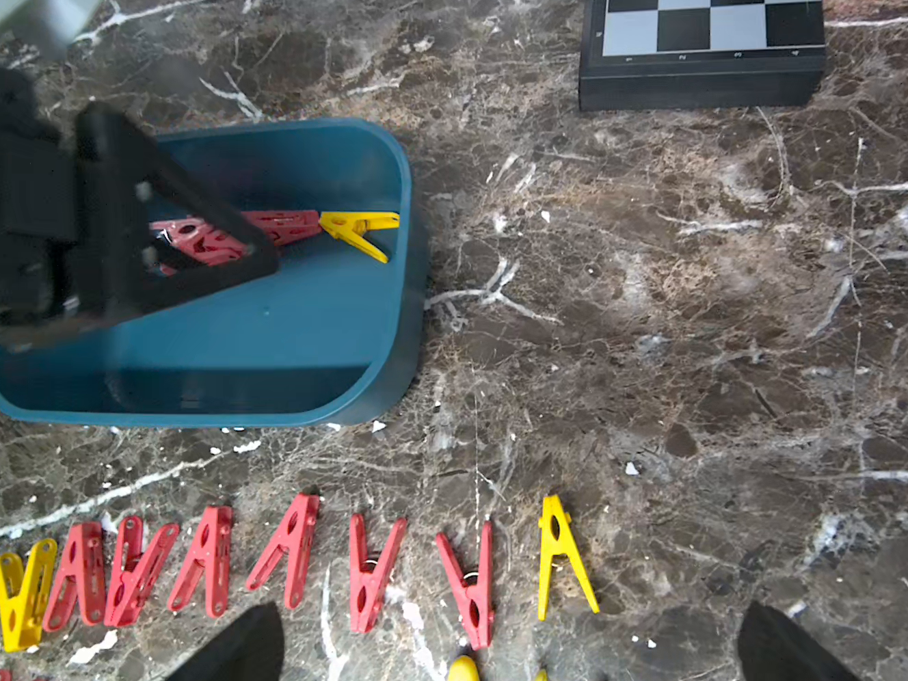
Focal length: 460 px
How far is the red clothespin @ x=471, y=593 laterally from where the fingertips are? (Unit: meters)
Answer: Roughly 0.020 metres to the left for the red clothespin @ x=471, y=593.
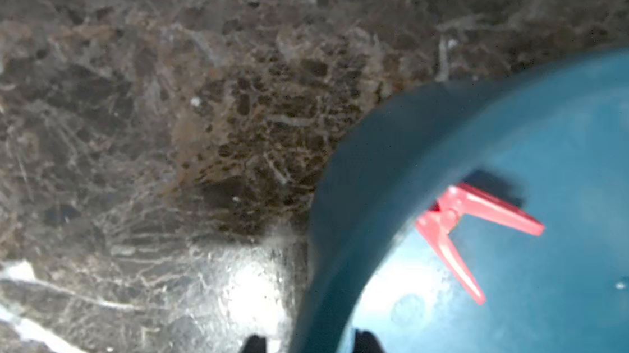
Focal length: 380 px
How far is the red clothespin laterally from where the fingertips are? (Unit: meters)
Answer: Roughly 0.046 metres to the right for the red clothespin.
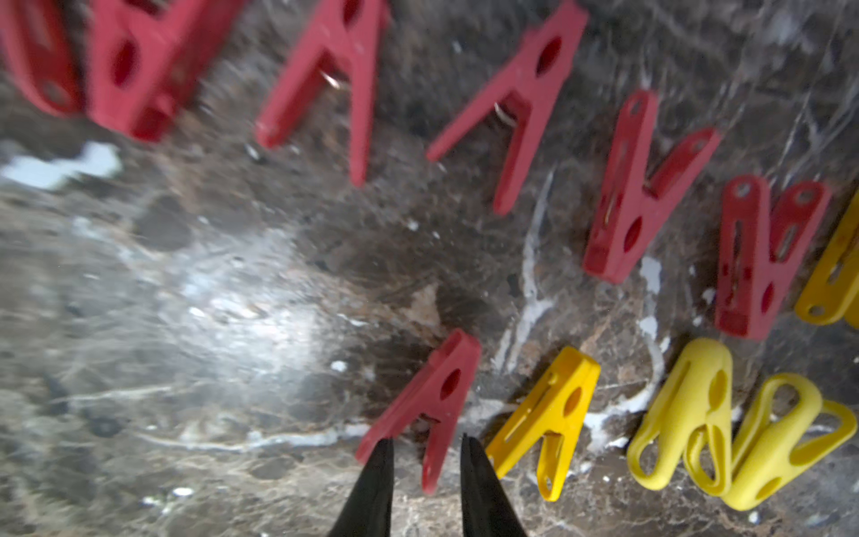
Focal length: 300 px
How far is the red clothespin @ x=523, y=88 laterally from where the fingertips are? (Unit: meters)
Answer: Roughly 0.027 metres to the right for the red clothespin @ x=523, y=88.
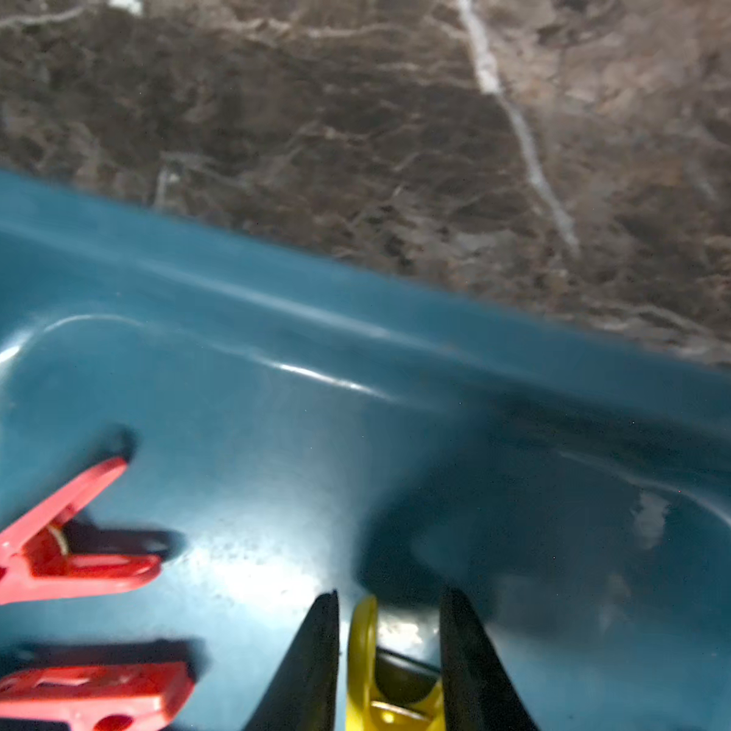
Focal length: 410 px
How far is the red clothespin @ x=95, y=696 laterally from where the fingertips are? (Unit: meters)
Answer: Roughly 0.075 metres to the left for the red clothespin @ x=95, y=696.
